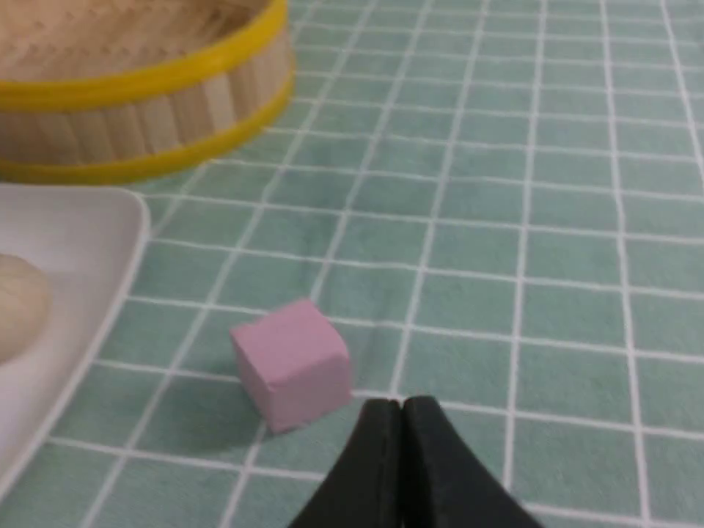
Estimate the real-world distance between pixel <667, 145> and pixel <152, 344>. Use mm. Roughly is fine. About 289 millimeters apart.
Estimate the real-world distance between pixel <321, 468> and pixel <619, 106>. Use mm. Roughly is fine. About 288 millimeters apart.
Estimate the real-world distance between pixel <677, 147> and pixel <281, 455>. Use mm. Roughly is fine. About 274 millimeters apart.
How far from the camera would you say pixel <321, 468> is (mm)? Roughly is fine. 234 millimeters.
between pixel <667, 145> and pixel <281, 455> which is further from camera Pixel <667, 145> is the farther one.
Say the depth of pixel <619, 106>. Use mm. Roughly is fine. It's 397 millimeters away.
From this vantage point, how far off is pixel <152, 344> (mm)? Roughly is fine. 279 millimeters.
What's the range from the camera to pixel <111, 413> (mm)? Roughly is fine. I'd estimate 255 millimeters.
